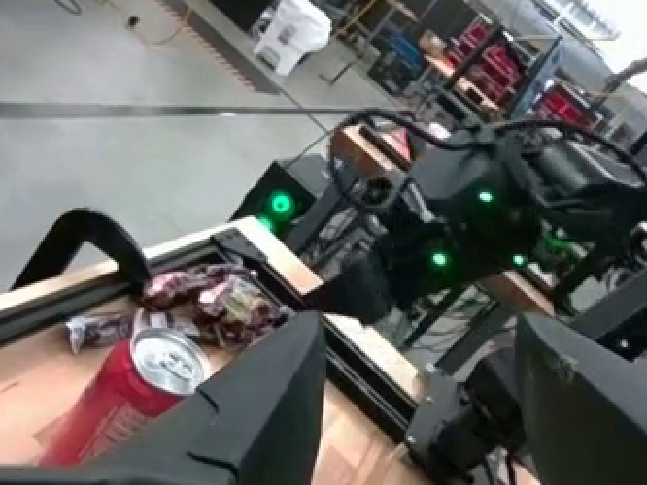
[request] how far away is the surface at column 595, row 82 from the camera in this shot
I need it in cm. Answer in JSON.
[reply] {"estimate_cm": 519}
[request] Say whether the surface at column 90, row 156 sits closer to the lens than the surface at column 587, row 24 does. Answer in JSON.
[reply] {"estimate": true}
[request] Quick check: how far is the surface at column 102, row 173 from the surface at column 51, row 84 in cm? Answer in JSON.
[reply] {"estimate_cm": 63}
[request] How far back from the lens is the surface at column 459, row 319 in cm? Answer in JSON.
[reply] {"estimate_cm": 291}
